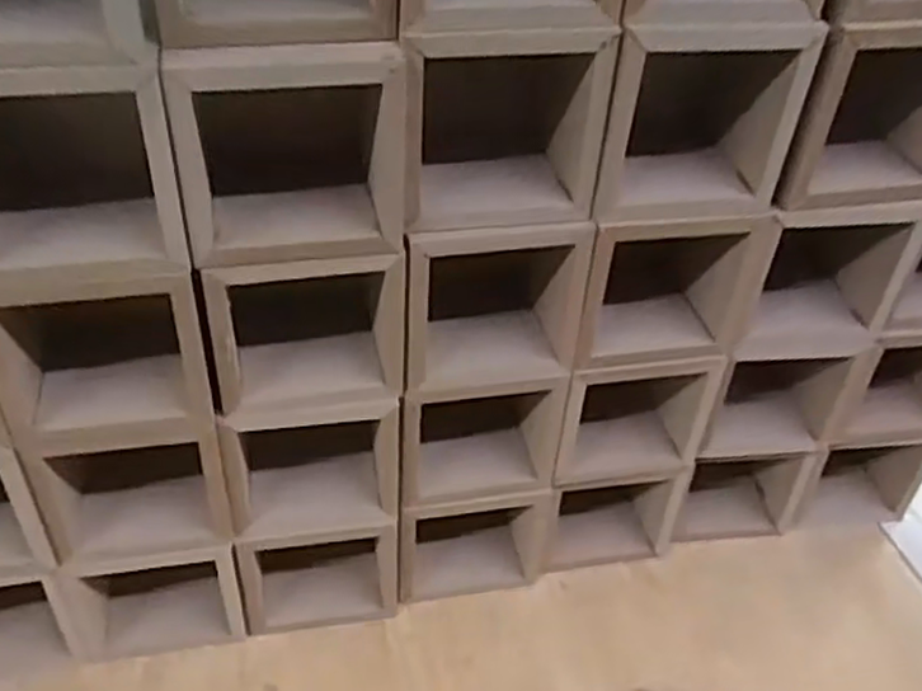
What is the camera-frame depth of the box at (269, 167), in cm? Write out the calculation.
Opposite edges: (175, 154), (405, 154)
Physical size across the view ≈ 6.7 cm
Apparent size = 405 - 175 = 230 px
Focal length ≈ 890 px
Distance from the camera = focal length * physical size / apparent size = 890 * 6.7 / 230 = 25.9 cm
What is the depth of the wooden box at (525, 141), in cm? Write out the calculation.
Opposite edges: (408, 129), (603, 129)
Physical size across the view ≈ 6.0 cm
Apparent size = 603 - 408 = 195 px
Distance from the camera = focal length * physical size / apparent size = 890 * 6.0 / 195 = 27.4 cm
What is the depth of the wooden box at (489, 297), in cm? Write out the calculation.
Opposite edges: (408, 307), (581, 307)
Physical size across the view ≈ 6.0 cm
Apparent size = 581 - 408 = 173 px
Distance from the camera = focal length * physical size / apparent size = 890 * 6.0 / 173 = 30.9 cm
